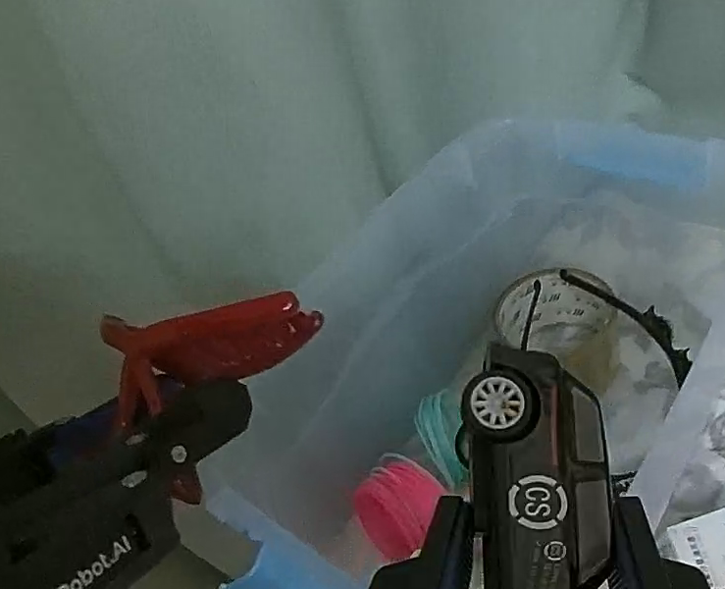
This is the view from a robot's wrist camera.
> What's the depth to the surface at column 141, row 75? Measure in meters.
The range from the camera to the surface at column 141, row 75 is 0.289 m.
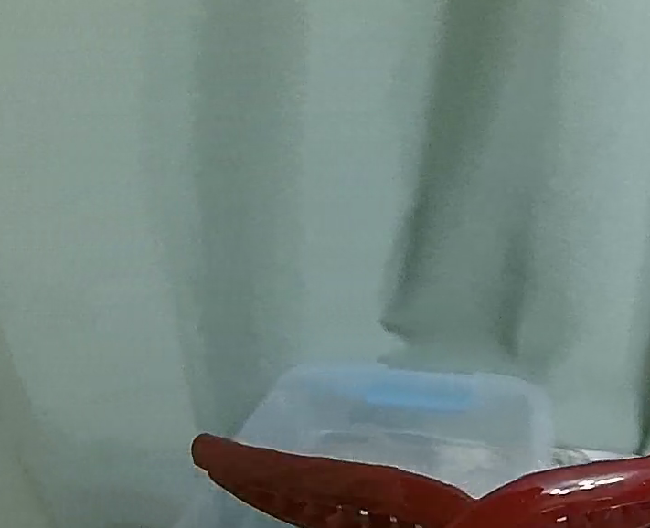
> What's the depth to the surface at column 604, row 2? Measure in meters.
The range from the camera to the surface at column 604, row 2 is 0.350 m.
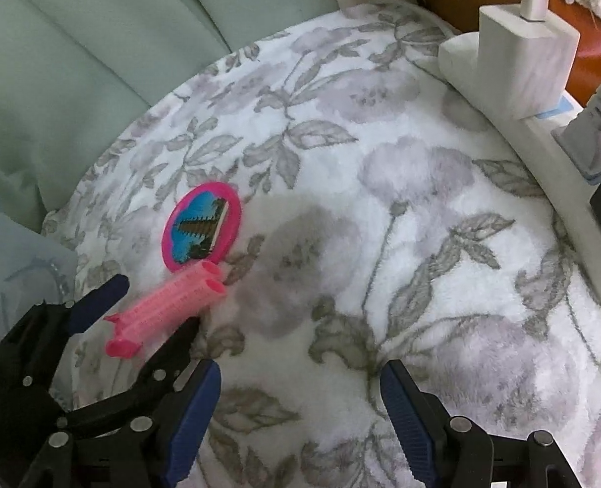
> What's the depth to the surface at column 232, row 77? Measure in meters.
The range from the camera to the surface at column 232, row 77 is 0.264 m.
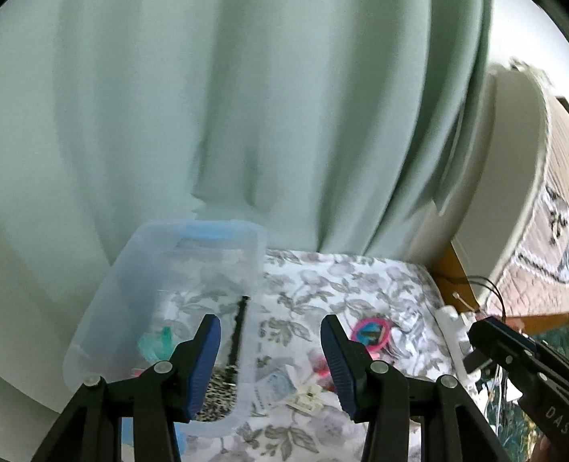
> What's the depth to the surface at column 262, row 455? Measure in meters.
The range from the camera to the surface at column 262, row 455 is 0.225 m.
